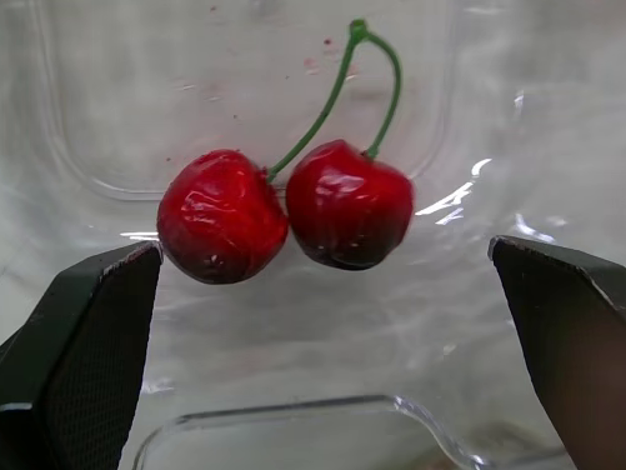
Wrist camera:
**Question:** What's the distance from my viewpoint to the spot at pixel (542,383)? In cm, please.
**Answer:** roughly 8.6 centimeters

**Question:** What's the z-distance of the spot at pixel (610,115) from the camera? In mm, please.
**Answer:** roughly 143 millimeters

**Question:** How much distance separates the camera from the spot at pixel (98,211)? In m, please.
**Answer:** roughly 0.128 meters

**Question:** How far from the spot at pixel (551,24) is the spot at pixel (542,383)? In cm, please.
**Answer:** roughly 9.5 centimeters

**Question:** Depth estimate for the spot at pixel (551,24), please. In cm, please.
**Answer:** roughly 13.0 centimeters

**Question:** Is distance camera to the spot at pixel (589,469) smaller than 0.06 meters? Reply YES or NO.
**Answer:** NO

